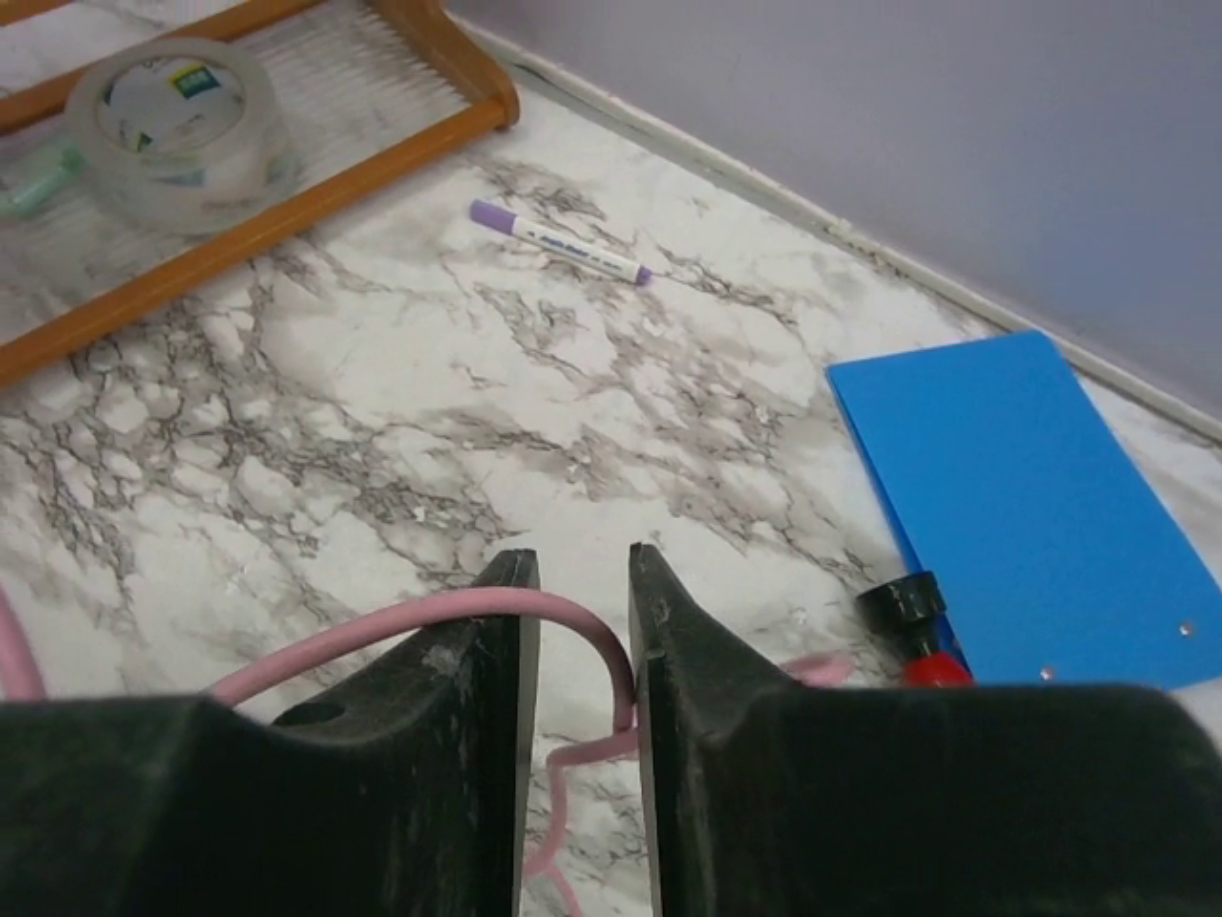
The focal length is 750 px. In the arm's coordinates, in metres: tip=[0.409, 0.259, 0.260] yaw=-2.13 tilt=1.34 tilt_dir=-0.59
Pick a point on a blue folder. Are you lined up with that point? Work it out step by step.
Blue folder: at (1033, 497)
Going straight down, the gripper lands at: (552, 730)
Error right in the image: about 0.272 m
Error up in the image: about 0.124 m
Image right, in the arm's axes = (cos(yaw), sin(yaw)) = (cos(-2.13), sin(-2.13)) = (-0.531, -0.848)
Image up, in the arm's axes = (-sin(yaw), cos(yaw)) = (0.848, -0.531)
Move = error right * image right + error up * image up = 0.272 * (-0.531, -0.848) + 0.124 * (0.848, -0.531) = (-0.039, -0.296) m
Goal = tip + move = (0.409, 0.259) + (-0.039, -0.296) = (0.370, -0.037) m
Distance to move = sqrt((-0.039)^2 + (-0.296)^2) = 0.299 m
Lined up (within 0.02 m)? 0.299 >= 0.02, so no
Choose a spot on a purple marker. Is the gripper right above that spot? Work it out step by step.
Purple marker: at (562, 245)
Going straight down, the gripper lands at: (552, 730)
Error right in the image: about -0.003 m
Error up in the image: about 0.289 m
Image right, in the arm's axes = (cos(yaw), sin(yaw)) = (cos(-2.13), sin(-2.13)) = (-0.531, -0.848)
Image up, in the arm's axes = (-sin(yaw), cos(yaw)) = (0.848, -0.531)
Move = error right * image right + error up * image up = -0.003 * (-0.531, -0.848) + 0.289 * (0.848, -0.531) = (0.247, -0.151) m
Goal = tip + move = (0.409, 0.259) + (0.247, -0.151) = (0.656, 0.108) m
Distance to move = sqrt(0.247^2 + (-0.151)^2) = 0.289 m
Lined up (within 0.02 m)? 0.289 >= 0.02, so no
